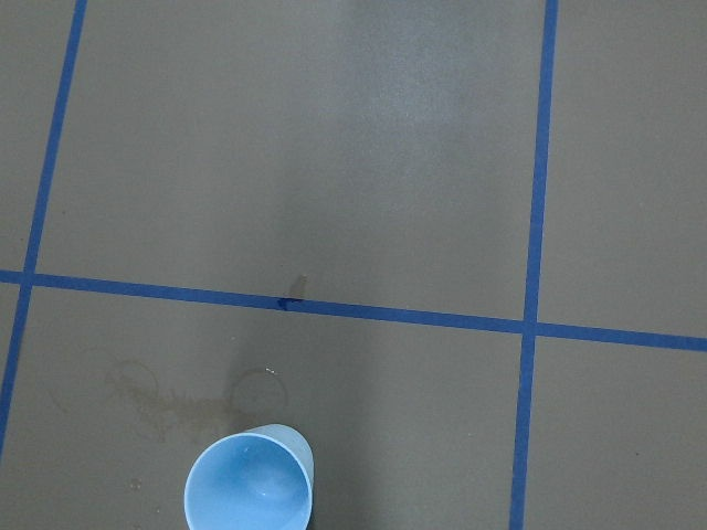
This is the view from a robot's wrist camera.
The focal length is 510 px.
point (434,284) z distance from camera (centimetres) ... 39
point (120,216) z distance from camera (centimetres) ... 41
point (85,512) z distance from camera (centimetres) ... 39
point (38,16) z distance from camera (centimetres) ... 43
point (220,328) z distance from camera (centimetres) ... 40
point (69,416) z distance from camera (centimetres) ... 39
